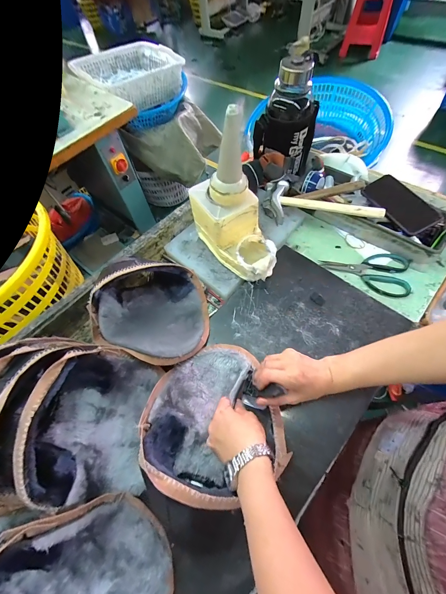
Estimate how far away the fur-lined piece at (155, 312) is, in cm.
48.3
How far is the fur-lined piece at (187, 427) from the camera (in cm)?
36.8
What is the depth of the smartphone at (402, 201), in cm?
55.3
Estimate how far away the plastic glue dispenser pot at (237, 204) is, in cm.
46.6
